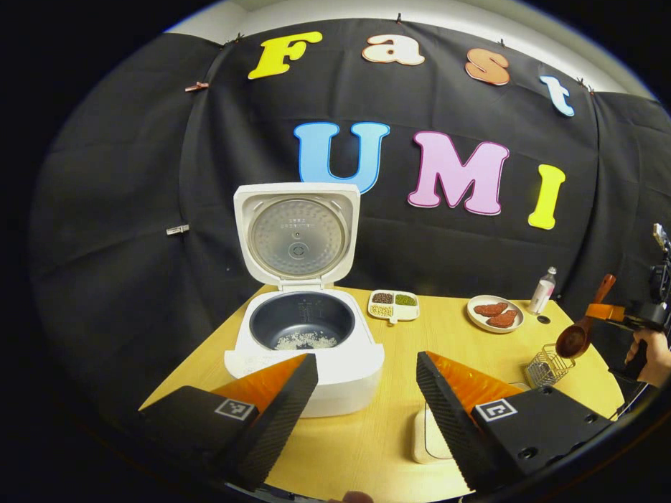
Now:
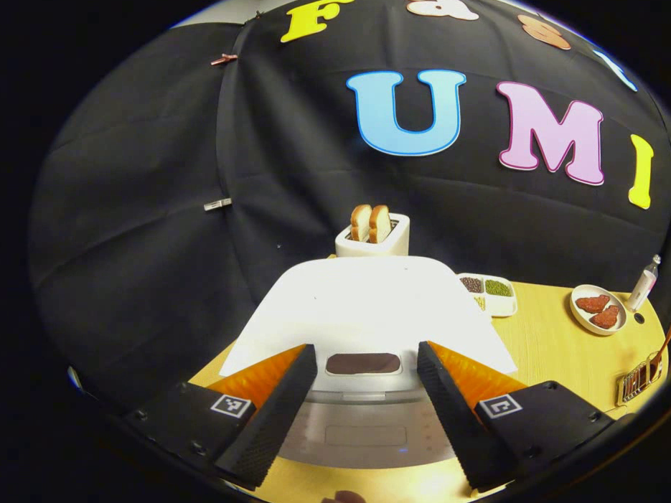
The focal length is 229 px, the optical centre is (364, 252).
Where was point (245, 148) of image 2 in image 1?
[204, 180]
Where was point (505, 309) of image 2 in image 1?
[409, 315]
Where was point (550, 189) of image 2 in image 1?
[449, 221]
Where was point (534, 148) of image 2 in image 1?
[437, 188]
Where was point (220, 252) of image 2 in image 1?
[178, 272]
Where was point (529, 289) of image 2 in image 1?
[433, 300]
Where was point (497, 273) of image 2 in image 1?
[406, 289]
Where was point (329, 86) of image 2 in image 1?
[279, 131]
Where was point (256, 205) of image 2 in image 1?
[209, 233]
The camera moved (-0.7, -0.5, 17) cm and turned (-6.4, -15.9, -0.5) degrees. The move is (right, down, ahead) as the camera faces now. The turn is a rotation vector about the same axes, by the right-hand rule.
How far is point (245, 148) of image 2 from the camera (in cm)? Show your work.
In image 1: (204, 180)
Lens distortion: too large to triangulate
Depth ≈ 62.2 cm
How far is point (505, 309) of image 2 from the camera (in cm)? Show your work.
In image 1: (409, 315)
Lens distortion: too large to triangulate
Depth ≈ 41.8 cm
